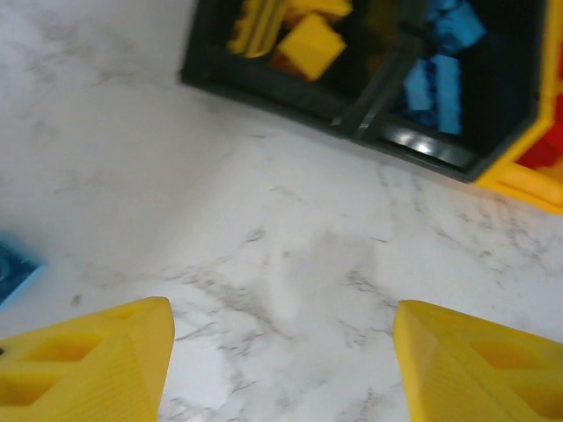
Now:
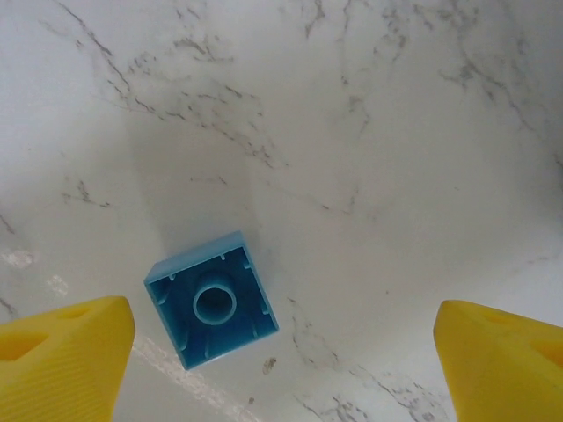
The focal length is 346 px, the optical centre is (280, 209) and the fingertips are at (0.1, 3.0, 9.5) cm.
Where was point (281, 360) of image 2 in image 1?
[82, 294]
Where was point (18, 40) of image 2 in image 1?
out of view
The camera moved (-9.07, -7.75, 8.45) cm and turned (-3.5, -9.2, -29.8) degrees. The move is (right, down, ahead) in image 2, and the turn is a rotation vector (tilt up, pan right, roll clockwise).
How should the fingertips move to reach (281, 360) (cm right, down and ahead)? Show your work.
In image 1: (82, 294)
Lens distortion: small
Without the rotation = (82, 294) rotated by (3.5, 9.2, 29.8) degrees = (140, 180)
Parallax in y = 180 - 360 = -180 px
Pixels from centre = 180 - 209 = -29 px
Depth = (focal length * move down - pixels from centre * move ahead) / parallax = (346 * (-7.75) - (-29) * 8.45) / (-180) = (-2681.5 - (-245.05)) / (-180) = -2436.45 / (-180) = 13.5 cm
Right of the camera = (x - centre x) * depth / focal length = (281 - 280) * 13.5 / 346 = 0.0 cm
Down from the camera = (y - centre y) * depth / focal length = (360 - 209) * 13.5 / 346 = 5.9 cm
Offset = (right, down, depth) - fingertips = (0.0, 5.9, 13.5) - (0.1, 3.0, 9.5) = (-0.1, 2.9, 4.0) cm
Would the fingertips close on that exact spot? no
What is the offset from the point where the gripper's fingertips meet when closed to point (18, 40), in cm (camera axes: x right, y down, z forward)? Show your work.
In image 1: out of view, so can't triangulate
Estimated depth ≈ 10.6 cm
Right of the camera = (x - centre x) * depth / focal length = (18 - 280) * 10.6 / 346 = -8.0 cm
Down from the camera = (y - centre y) * depth / focal length = (40 - 209) * 10.6 / 346 = -5.2 cm
Offset = (right, down, depth) - fingertips = (-8.0, -5.2, 10.6) - (0.1, 3.0, 9.5) = (-8.1, -8.2, 1.1) cm
Would the fingertips close on that exact spot? no
